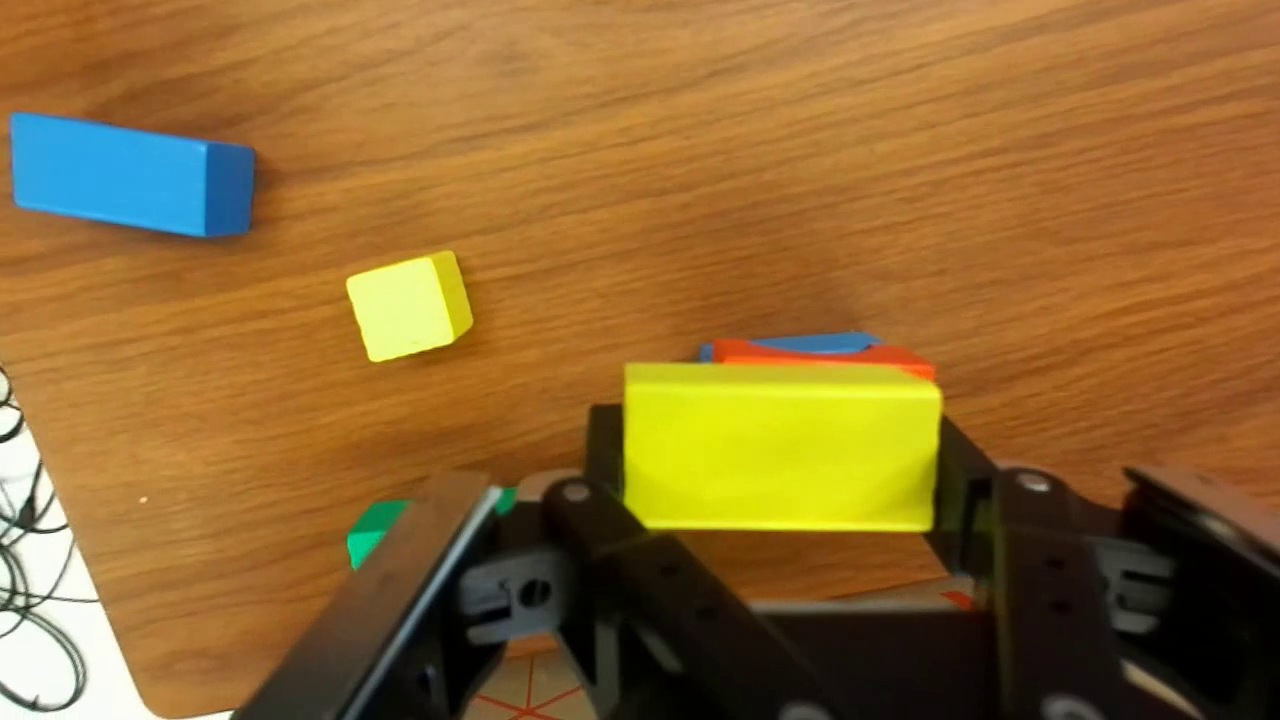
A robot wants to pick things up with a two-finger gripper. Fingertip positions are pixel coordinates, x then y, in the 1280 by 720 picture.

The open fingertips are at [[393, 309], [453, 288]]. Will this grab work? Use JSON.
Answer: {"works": false, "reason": "too_narrow"}

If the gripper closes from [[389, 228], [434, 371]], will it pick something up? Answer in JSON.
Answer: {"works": true}

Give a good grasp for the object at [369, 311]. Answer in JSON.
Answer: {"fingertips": [[357, 263], [486, 339]]}

